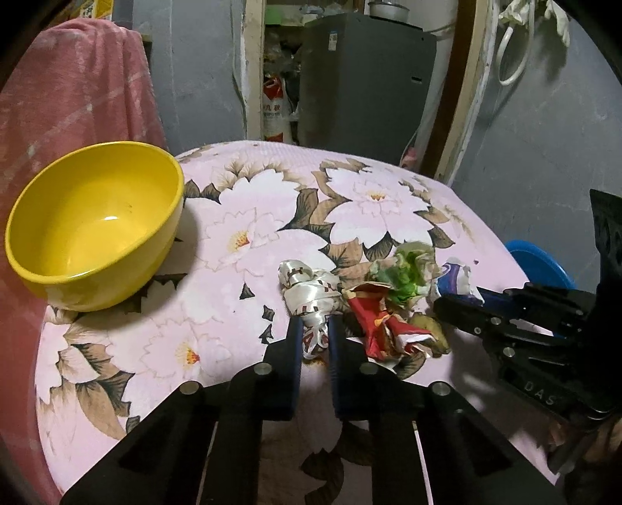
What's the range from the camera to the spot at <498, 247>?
It's 211 mm away.

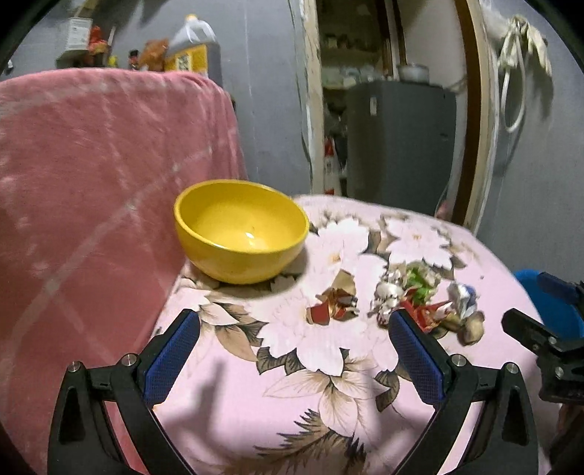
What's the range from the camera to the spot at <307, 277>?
It's 240 mm away.

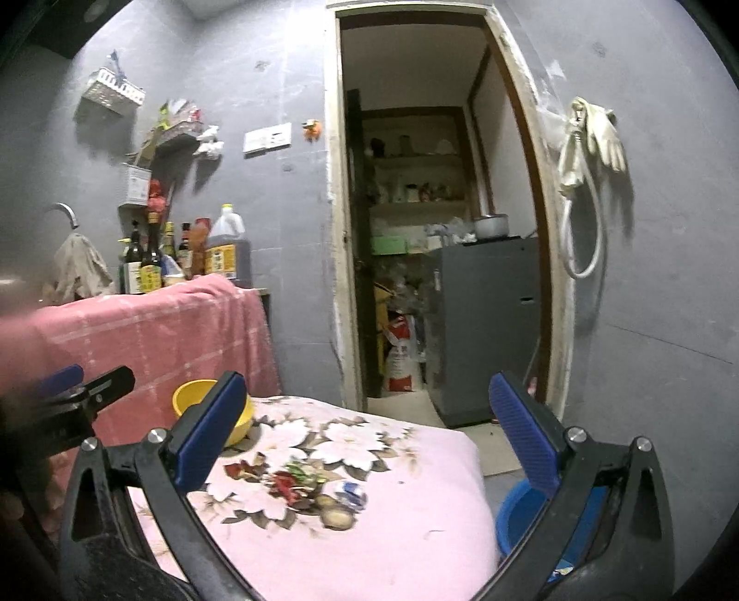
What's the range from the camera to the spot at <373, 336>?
It's 1679 mm away.

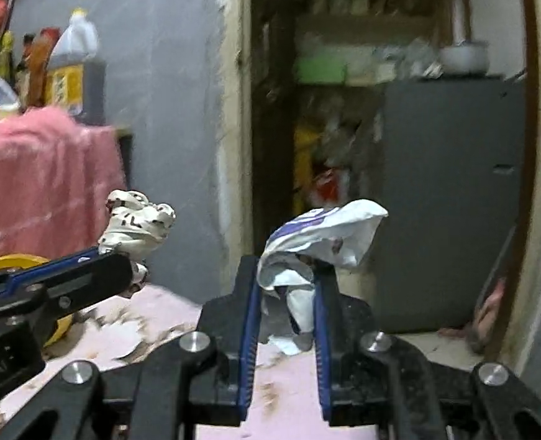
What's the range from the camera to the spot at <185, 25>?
It's 713 mm away.

